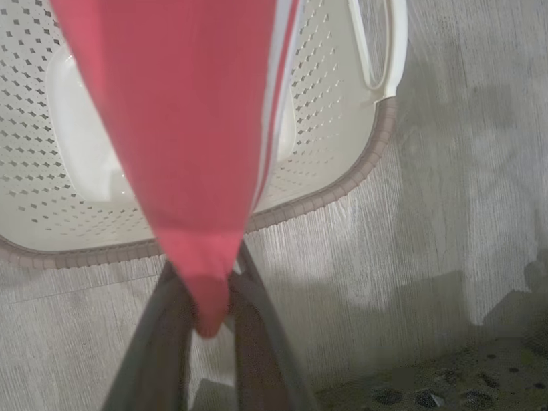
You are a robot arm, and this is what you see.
Q: Which is the closer of the two, point (60, 235) or point (444, 236)? Use a full sentence.
A: Between point (60, 235) and point (444, 236), the one more in the foreground is point (60, 235).
Q: In this picture, how far from the camera is point (317, 171), in cm? Use a full sentence.
A: The depth of point (317, 171) is 23.5 centimeters.
Q: Compared with point (54, 114), is point (505, 160) closer to the camera? (yes/no)
A: no
Q: what depth is point (371, 279) at
In cm, please. Use a full sentence.
A: The distance between the lens and point (371, 279) is 42.1 centimeters.
Q: What's the as-the-crow-flies distance from point (60, 235) to point (54, 114), in cm? Use a full sentence.
A: Point (60, 235) and point (54, 114) are 15.6 centimeters apart.
